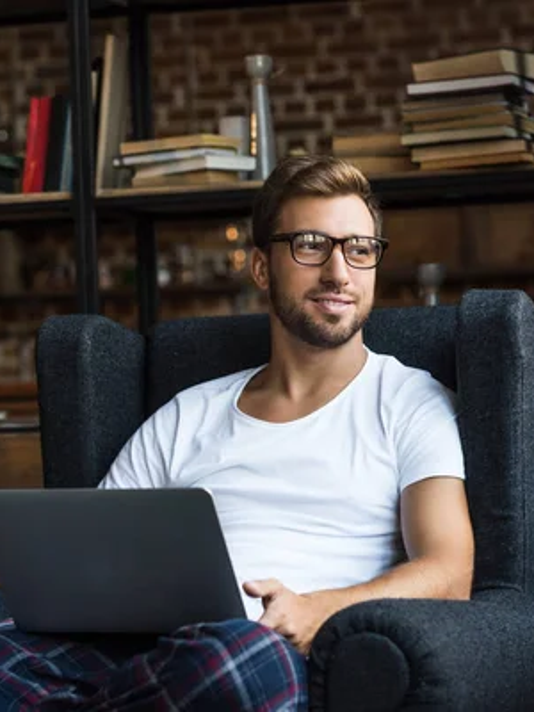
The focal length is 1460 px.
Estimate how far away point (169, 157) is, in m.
2.900
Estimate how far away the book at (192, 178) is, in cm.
289.5
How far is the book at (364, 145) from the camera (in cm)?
283.4
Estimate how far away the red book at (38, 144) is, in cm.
301.4
